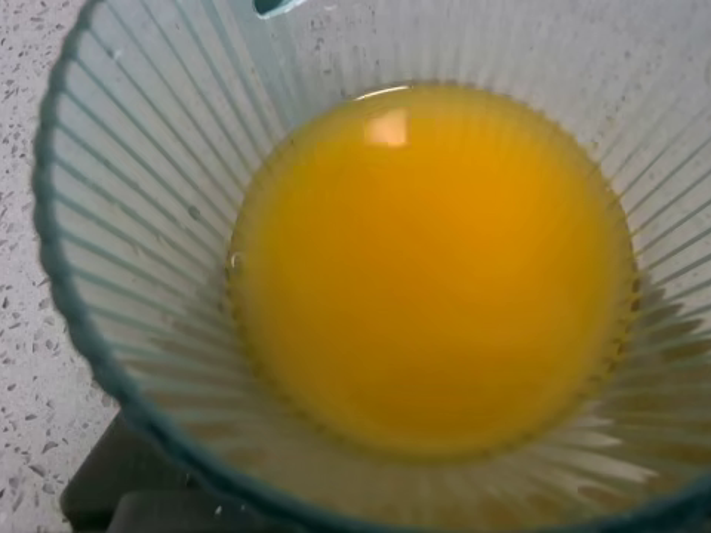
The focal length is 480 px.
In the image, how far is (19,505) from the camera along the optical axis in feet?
0.463

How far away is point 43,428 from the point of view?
0.148 meters

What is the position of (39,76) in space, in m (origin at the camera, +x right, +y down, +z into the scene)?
(-0.129, -0.078, 0.201)

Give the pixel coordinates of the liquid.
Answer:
(431, 267)

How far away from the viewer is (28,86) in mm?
199

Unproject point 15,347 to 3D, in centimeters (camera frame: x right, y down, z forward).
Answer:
(-11.0, 2.6, 15.9)

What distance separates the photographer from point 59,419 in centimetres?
14.9

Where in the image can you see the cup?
(138,298)

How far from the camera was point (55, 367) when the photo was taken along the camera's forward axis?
0.508 ft

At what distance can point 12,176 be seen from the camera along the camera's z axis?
0.184 m

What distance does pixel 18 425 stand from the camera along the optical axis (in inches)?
5.89

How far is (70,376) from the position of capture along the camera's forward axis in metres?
0.153
